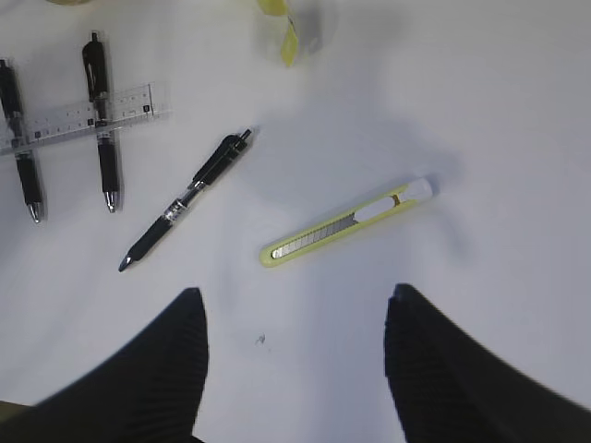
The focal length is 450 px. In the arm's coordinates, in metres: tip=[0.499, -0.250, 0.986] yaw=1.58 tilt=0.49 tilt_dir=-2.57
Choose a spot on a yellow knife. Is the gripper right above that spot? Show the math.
Yellow knife: at (349, 221)
Where the gripper would land: (365, 235)
Offset right in the picture ~ -0.010 m
Offset up in the picture ~ 0.009 m
Picture right, in the arm's axes = (cos(yaw), sin(yaw)) = (cos(1.58), sin(1.58)) = (-0.009, 1.000)
Picture up, in the arm's axes = (-sin(yaw), cos(yaw)) = (-1.000, -0.009)
Move = offset right * picture right + offset up * picture up = -0.010 * (-0.009, 1.000) + 0.009 * (-1.000, -0.009) = (-0.009, -0.010) m
Target = tip + move = (0.499, -0.250) + (-0.009, -0.010) = (0.490, -0.260) m
Length of the move = sqrt((-0.009)**2 + (-0.010)**2) = 0.013 m
Lined up (within 0.02 m)? 0.013 < 0.02, so yes
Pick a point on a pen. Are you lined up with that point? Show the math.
Pen: at (185, 198)
Where the gripper would land: (365, 235)
Offset right in the picture ~ -0.134 m
Offset up in the picture ~ 0.024 m
Picture right, in the arm's axes = (cos(yaw), sin(yaw)) = (cos(1.58), sin(1.58)) = (-0.009, 1.000)
Picture up, in the arm's axes = (-sin(yaw), cos(yaw)) = (-1.000, -0.009)
Move = offset right * picture right + offset up * picture up = -0.134 * (-0.009, 1.000) + 0.024 * (-1.000, -0.009) = (-0.023, -0.134) m
Target = tip + move = (0.499, -0.250) + (-0.023, -0.134) = (0.476, -0.384) m
Length of the move = sqrt((-0.023)**2 + (-0.134)**2) = 0.136 m
Lined up (within 0.02 m)? 0.136 >= 0.02, so no
